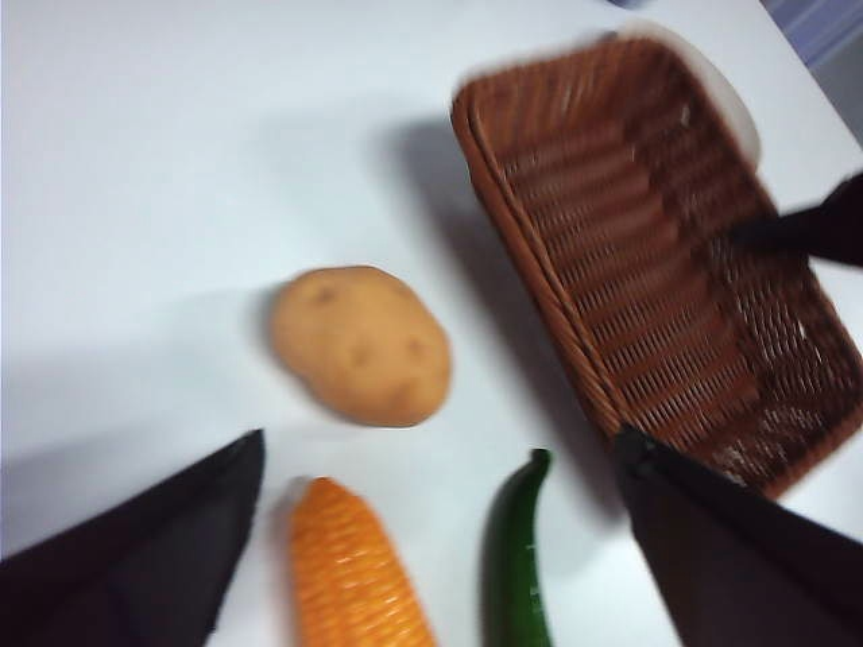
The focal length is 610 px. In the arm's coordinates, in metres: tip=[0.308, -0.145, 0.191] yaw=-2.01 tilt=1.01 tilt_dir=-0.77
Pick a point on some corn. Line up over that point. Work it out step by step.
Corn: at (353, 573)
Spot straight below the gripper: (255, 583)
Error right in the image ≈ 0.024 m
Error up in the image ≈ -0.004 m
Image right, in the arm's axes = (cos(yaw), sin(yaw)) = (cos(-2.01), sin(-2.01)) = (-0.425, -0.905)
Image up, in the arm's axes = (-sin(yaw), cos(yaw)) = (0.905, -0.425)
Move = error right · image right + error up · image up = 0.024 · (-0.425, -0.905) + (-0.004) · (0.905, -0.425) = (-0.014, -0.020) m
New position = tip + move = (0.308, -0.145) + (-0.014, -0.020) = (0.294, -0.165) m
Length of the move = √((-0.014)² + (-0.020)²) = 0.024 m
Already lined up (within 0.02 m)? 0.024 ≥ 0.02, so no
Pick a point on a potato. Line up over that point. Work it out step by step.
Potato: at (362, 345)
Spot straight below the gripper: (255, 583)
Error right in the image ≈ 0.016 m
Error up in the image ≈ 0.086 m
Image right, in the arm's axes = (cos(yaw), sin(yaw)) = (cos(-2.01), sin(-2.01)) = (-0.425, -0.905)
Image up, in the arm's axes = (-sin(yaw), cos(yaw)) = (0.905, -0.425)
Move = error right · image right + error up · image up = 0.016 · (-0.425, -0.905) + 0.086 · (0.905, -0.425) = (0.071, -0.051) m
New position = tip + move = (0.308, -0.145) + (0.071, -0.051) = (0.379, -0.196) m
Length of the move = √(0.071² + (-0.051)²) = 0.087 m
Already lined up (within 0.02 m)? 0.087 ≥ 0.02, so no
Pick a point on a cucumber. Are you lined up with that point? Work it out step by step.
Cucumber: at (515, 568)
Spot straight below the gripper: (255, 583)
Error right in the image ≈ 0.109 m
Error up in the image ≈ 0.009 m
Image right, in the arm's axes = (cos(yaw), sin(yaw)) = (cos(-2.01), sin(-2.01)) = (-0.425, -0.905)
Image up, in the arm's axes = (-sin(yaw), cos(yaw)) = (0.905, -0.425)
Move = error right · image right + error up · image up = 0.109 · (-0.425, -0.905) + 0.009 · (0.905, -0.425) = (-0.038, -0.102) m
New position = tip + move = (0.308, -0.145) + (-0.038, -0.102) = (0.270, -0.247) m
Length of the move = √((-0.038)² + (-0.102)²) = 0.109 m
Lined up (within 0.02 m)? 0.109 ≥ 0.02, so no
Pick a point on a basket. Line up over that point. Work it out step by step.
Basket: at (661, 258)
Spot straight below the gripper: (255, 583)
Error right in the image ≈ 0.226 m
Error up in the image ≈ 0.215 m
Image right, in the arm's axes = (cos(yaw), sin(yaw)) = (cos(-2.01), sin(-2.01)) = (-0.425, -0.905)
Image up, in the arm's axes = (-sin(yaw), cos(yaw)) = (0.905, -0.425)
Move = error right · image right + error up · image up = 0.226 · (-0.425, -0.905) + 0.215 · (0.905, -0.425) = (0.099, -0.296) m
New position = tip + move = (0.308, -0.145) + (0.099, -0.296) = (0.407, -0.441) m
Length of the move = √(0.099² + (-0.296)²) = 0.312 m
Already lined up (within 0.02 m)? 0.312 ≥ 0.02, so no
